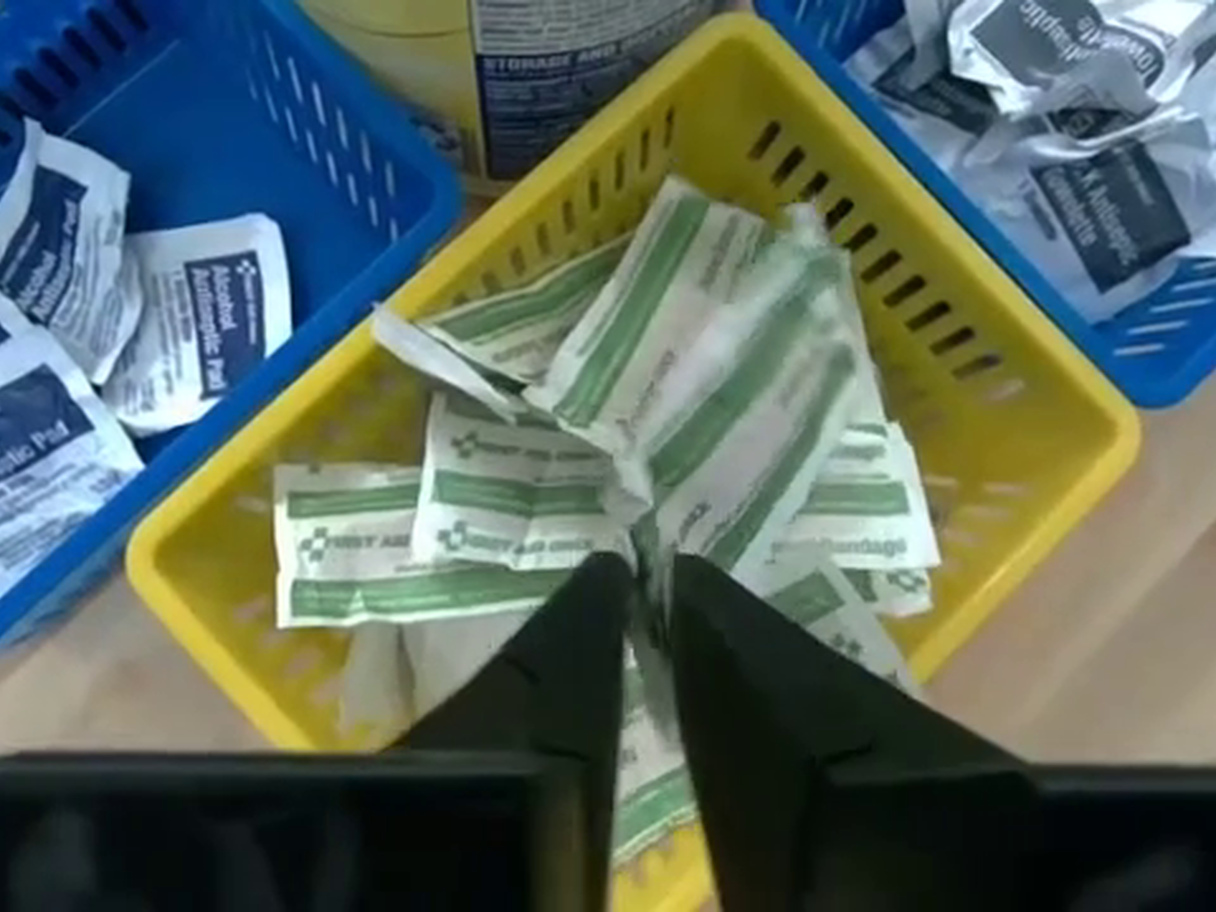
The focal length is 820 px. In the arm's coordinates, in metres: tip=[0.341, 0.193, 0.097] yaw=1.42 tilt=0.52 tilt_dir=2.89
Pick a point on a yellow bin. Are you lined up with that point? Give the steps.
Yellow bin: at (244, 621)
Going straight down, the gripper lands at: (603, 606)
Error right in the image ≈ -0.068 m
Error up in the image ≈ -0.003 m
Image right, in the arm's axes = (cos(yaw), sin(yaw)) = (cos(1.42), sin(1.42)) = (0.150, 0.989)
Image up, in the arm's axes = (-sin(yaw), cos(yaw)) = (-0.989, 0.150)
Move = error right · image right + error up · image up = -0.068 · (0.150, 0.989) + (-0.003) · (-0.989, 0.150) = (-0.007, -0.068) m
New position = tip + move = (0.341, 0.193) + (-0.007, -0.068) = (0.334, 0.125) m
Length of the move = √((-0.007)² + (-0.068)²) = 0.068 m
Lined up (within 0.02 m)? 0.068 ≥ 0.02, so no
